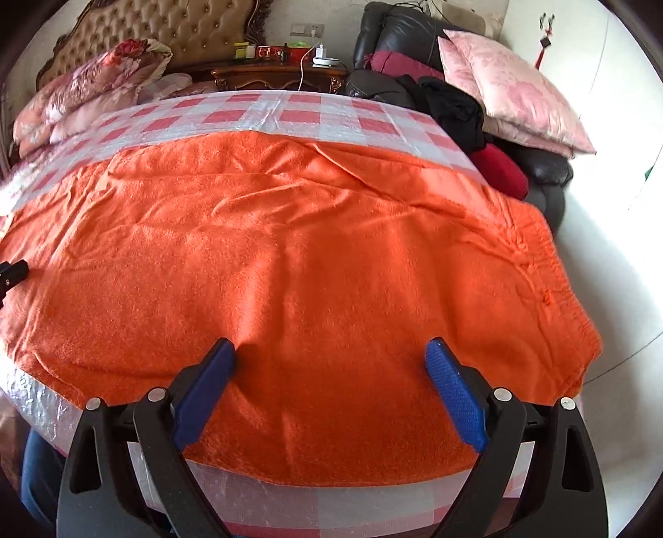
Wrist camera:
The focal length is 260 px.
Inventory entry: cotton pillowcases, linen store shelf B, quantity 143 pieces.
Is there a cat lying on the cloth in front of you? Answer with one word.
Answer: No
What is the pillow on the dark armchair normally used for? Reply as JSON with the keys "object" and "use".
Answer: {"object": "pillow", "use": "supporting the head while resting or sleeping"}
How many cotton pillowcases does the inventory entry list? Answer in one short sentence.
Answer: The entry lists 143 pieces.
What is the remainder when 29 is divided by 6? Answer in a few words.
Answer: The remainder is 5.
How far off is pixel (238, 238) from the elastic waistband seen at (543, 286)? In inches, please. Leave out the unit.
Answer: 8.3
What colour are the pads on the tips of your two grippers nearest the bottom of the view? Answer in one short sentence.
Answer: The pads are blue.
